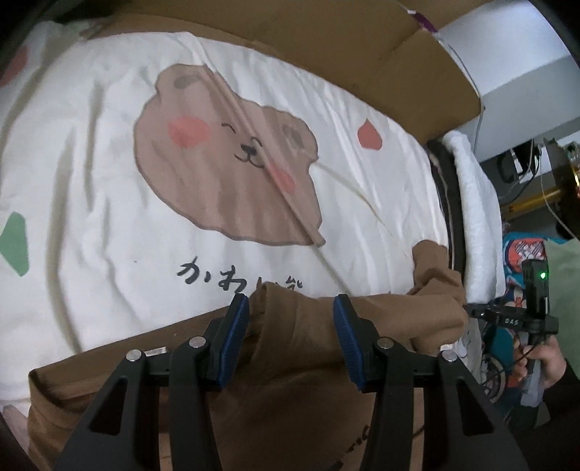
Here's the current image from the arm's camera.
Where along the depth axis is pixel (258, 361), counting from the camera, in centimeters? Depth: 12.2 cm.
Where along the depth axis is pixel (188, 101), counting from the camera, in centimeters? Depth: 16.0 cm.
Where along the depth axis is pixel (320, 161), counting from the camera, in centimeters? Depth: 22.6 cm.
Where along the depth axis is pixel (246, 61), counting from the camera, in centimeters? Depth: 22.2 cm.
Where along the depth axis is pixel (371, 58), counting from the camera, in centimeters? Depth: 26.8 cm.
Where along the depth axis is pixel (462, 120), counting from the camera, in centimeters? Depth: 30.2 cm.
